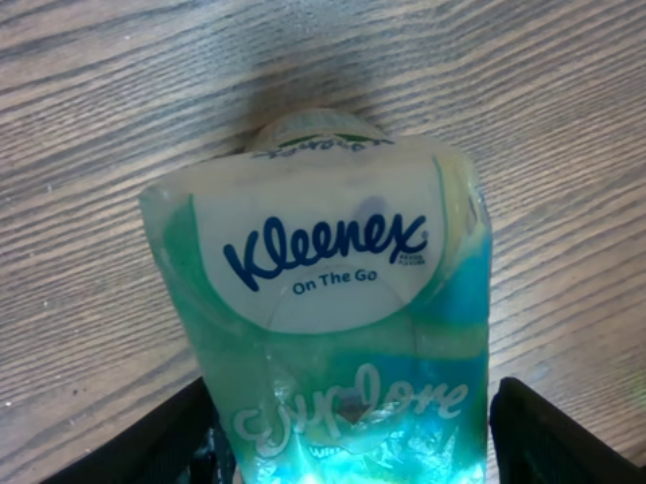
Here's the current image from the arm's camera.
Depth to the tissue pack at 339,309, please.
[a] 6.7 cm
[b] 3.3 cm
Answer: a
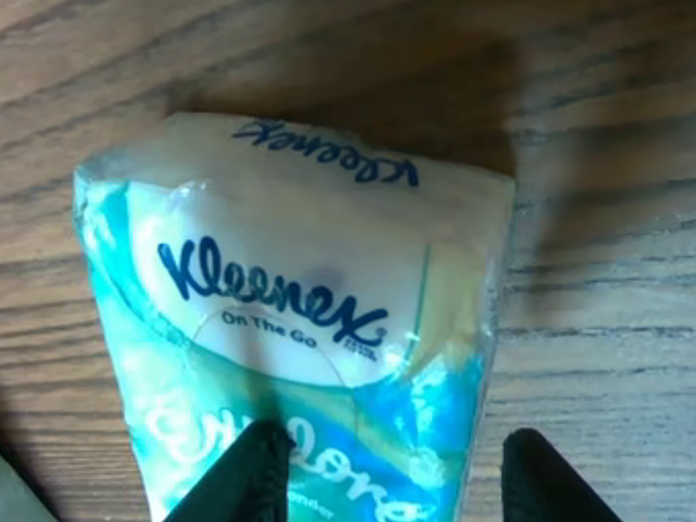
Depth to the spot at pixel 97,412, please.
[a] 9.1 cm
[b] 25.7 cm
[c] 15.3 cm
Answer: c
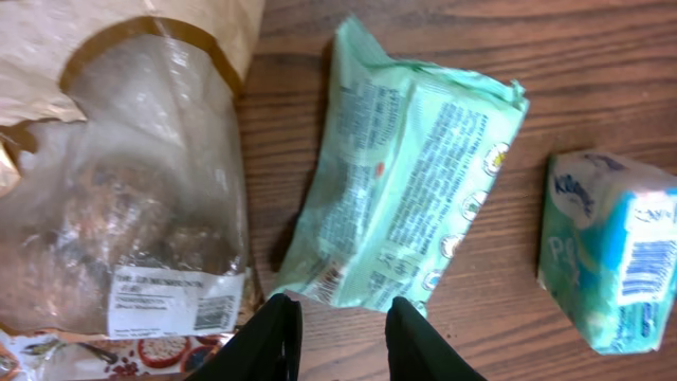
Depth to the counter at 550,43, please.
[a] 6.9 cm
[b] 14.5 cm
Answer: b
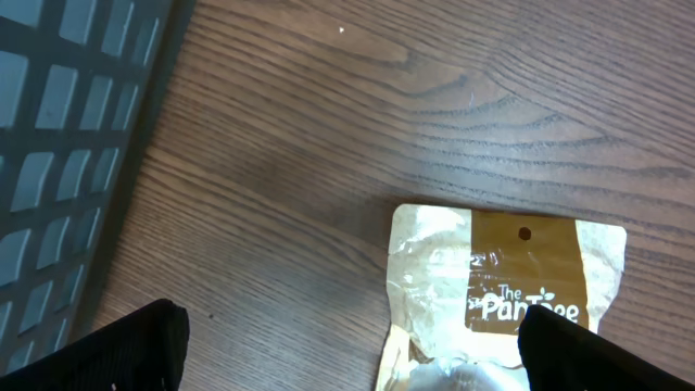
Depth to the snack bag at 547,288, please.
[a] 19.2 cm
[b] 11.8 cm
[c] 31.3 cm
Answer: a
